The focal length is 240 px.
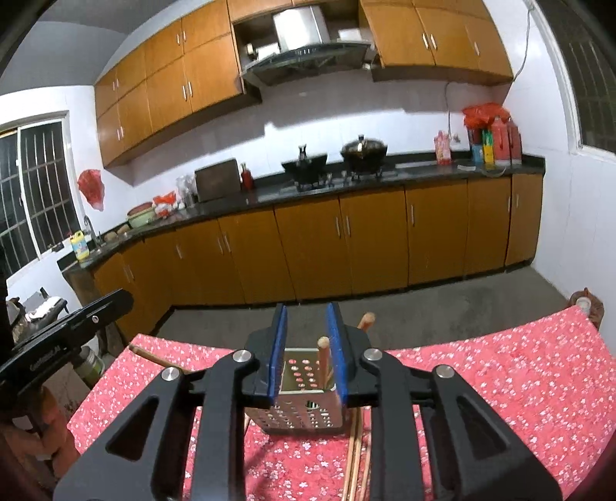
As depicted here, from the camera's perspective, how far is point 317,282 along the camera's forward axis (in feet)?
5.069

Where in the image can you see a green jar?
(91,364)

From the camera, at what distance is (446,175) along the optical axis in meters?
1.160

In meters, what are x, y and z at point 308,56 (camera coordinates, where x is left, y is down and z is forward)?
(-0.007, -1.175, 1.092)

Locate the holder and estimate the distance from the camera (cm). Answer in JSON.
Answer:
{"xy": [304, 412], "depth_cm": 24.4}

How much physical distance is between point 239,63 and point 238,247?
1.272 meters

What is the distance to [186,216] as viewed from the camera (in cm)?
157.0

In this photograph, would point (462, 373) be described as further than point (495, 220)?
No

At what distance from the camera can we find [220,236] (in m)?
1.481

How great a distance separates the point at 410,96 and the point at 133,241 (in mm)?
2434

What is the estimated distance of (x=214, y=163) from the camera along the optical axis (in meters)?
1.856

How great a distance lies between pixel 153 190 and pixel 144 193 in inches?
5.99

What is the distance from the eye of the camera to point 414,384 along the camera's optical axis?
65 millimetres

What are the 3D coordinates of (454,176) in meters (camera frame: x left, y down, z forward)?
(-0.855, -0.430, 1.152)

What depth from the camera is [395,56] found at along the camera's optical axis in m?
1.057

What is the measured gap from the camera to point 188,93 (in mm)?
1278

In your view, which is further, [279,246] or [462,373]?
[279,246]

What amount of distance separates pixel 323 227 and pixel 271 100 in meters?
1.146

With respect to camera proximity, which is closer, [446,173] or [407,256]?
[446,173]
